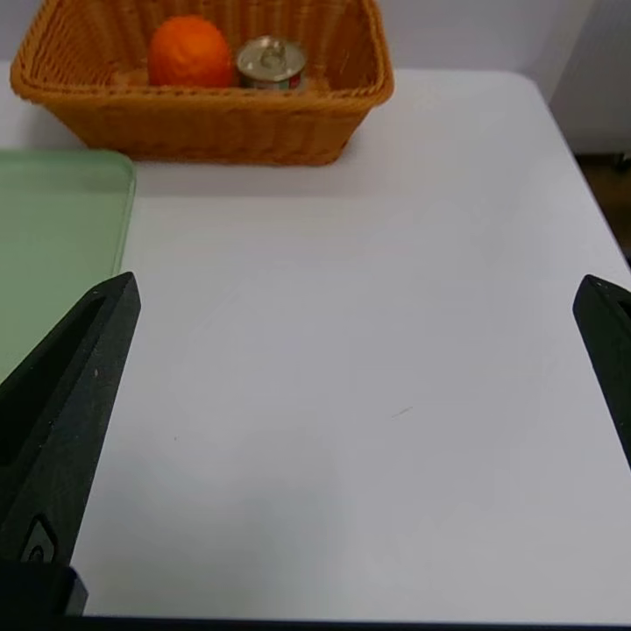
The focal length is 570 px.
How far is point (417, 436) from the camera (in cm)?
35.5
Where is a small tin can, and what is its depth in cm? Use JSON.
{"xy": [271, 58], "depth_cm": 51.2}
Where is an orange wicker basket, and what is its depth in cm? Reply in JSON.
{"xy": [146, 121], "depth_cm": 44.6}
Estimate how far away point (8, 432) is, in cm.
8.5
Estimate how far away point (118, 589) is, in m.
0.292
